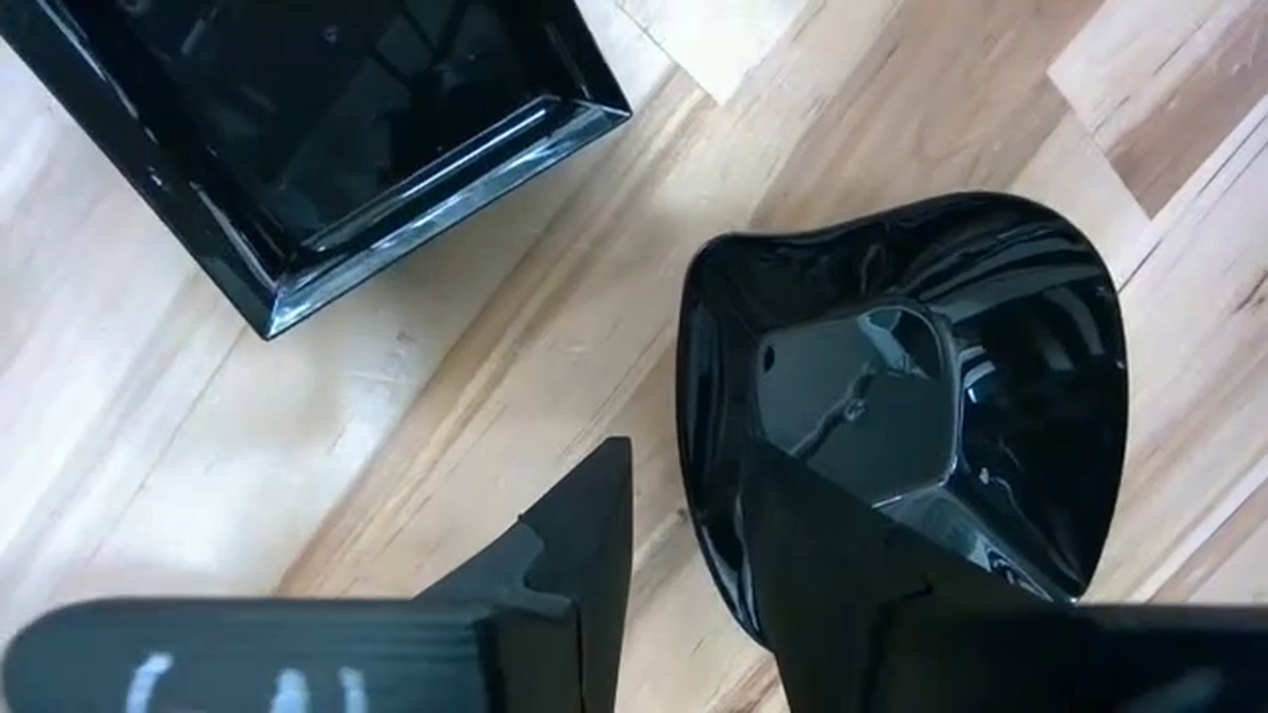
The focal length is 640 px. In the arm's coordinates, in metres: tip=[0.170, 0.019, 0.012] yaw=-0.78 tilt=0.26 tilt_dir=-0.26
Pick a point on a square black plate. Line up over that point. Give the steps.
Square black plate: pixel (314, 127)
Spot straight below the gripper: (671, 442)
Gap right in the image ≈ -0.056 m
Gap up in the image ≈ 0.057 m
Image right, in the arm's axes = (cos(yaw), sin(yaw)) = (cos(-0.78), sin(-0.78)) = (0.711, -0.703)
Image up, in the arm's axes = (-sin(yaw), cos(yaw)) = (0.703, 0.711)
Move = gap right * image right + gap up * image up = -0.056 * (0.711, -0.703) + 0.057 * (0.703, 0.711) = (0.000, 0.080) m
Goal = tip + move = (0.170, 0.019) + (0.000, 0.080) = (0.170, 0.099) m
Distance to move = sqrt(0.000^2 + 0.080^2) = 0.080 m
Already lined up (within 0.02 m)? 0.080 >= 0.02, so no
